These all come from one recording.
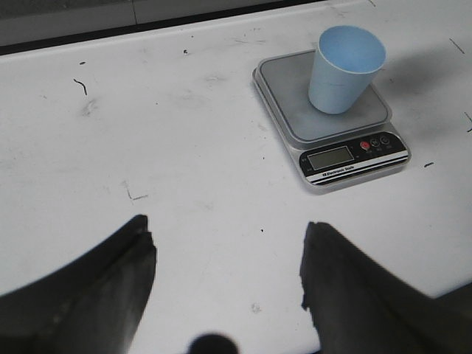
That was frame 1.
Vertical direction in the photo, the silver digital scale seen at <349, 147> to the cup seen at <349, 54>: up.
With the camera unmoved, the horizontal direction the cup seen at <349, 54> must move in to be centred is left.
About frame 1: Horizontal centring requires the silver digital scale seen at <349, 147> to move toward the left.
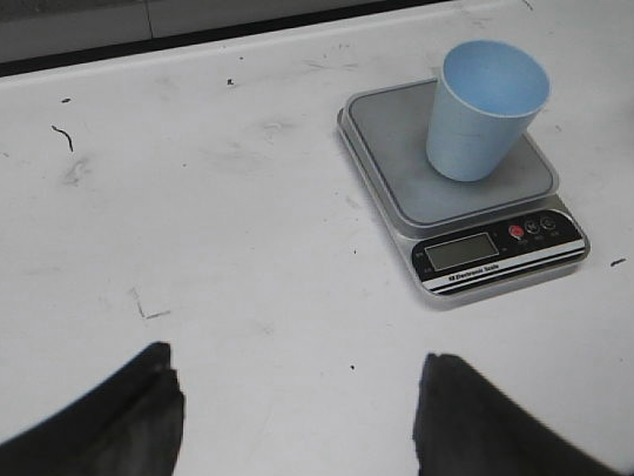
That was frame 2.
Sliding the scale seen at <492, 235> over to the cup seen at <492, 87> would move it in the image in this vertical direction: up.
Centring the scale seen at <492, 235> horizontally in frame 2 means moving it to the left.
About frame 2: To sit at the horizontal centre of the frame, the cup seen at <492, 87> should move left.
